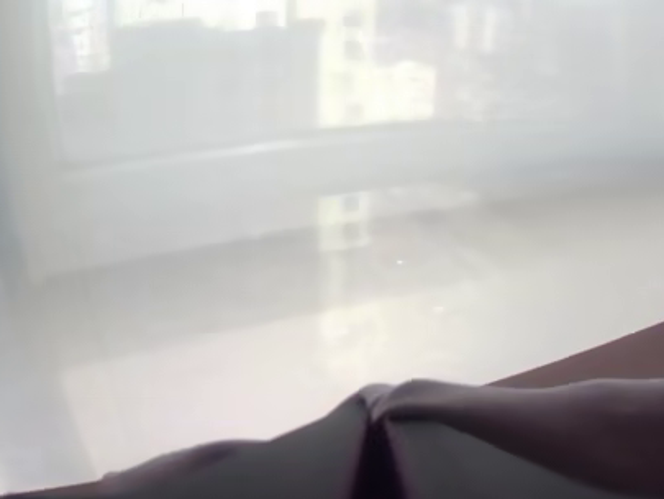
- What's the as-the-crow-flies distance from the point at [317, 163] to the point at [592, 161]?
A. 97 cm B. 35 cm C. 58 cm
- B.
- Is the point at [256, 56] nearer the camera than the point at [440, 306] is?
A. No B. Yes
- B.
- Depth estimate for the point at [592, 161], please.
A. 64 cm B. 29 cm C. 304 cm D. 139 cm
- A.
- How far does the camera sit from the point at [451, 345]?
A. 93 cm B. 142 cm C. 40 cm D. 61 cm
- D.
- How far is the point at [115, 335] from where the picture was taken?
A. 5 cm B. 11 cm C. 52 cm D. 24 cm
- C.
